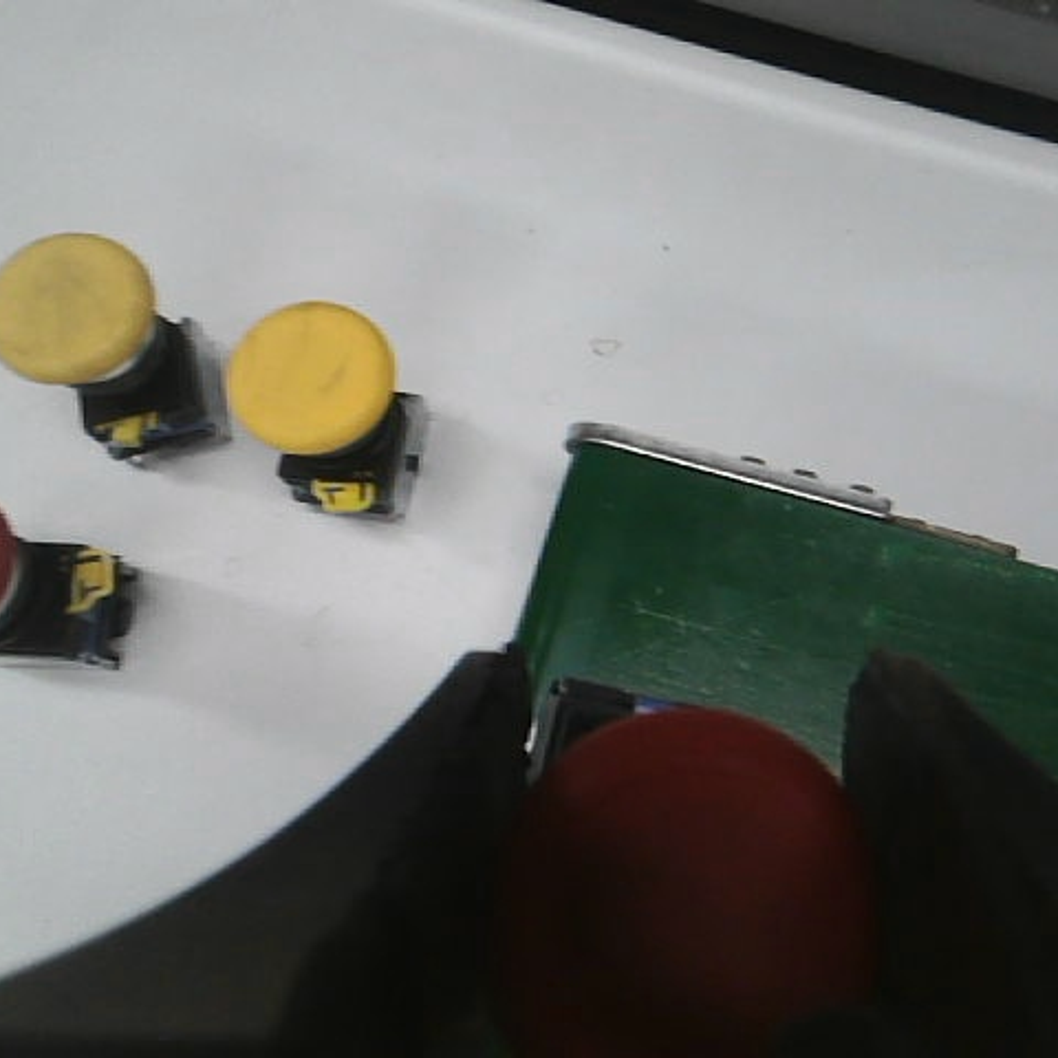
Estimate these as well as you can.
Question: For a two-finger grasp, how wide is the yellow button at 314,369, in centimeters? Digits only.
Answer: 3.7

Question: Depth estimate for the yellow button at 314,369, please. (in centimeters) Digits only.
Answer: 25.6

